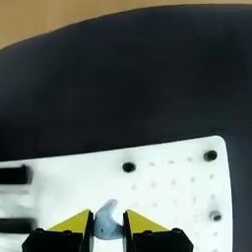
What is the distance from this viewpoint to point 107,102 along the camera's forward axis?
229 millimetres

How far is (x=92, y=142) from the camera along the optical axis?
0.222m

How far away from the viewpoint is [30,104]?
0.248 meters

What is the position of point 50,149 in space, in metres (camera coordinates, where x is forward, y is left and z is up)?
(0.229, 0.087, -0.026)

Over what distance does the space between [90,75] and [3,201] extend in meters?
0.193

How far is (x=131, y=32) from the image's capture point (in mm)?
245

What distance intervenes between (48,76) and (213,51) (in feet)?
0.676

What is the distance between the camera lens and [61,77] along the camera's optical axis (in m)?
0.248

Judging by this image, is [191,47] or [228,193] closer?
[228,193]

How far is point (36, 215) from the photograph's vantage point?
0.208 meters

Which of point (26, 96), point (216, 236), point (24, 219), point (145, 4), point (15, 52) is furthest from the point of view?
point (145, 4)

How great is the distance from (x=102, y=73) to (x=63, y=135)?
0.277ft

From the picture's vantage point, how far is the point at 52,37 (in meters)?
0.268

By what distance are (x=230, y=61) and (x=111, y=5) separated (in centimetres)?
125.2

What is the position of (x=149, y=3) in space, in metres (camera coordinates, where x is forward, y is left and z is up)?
(1.172, -0.155, 0.791)

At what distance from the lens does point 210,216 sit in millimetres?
180

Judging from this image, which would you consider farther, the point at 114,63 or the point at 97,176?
the point at 114,63
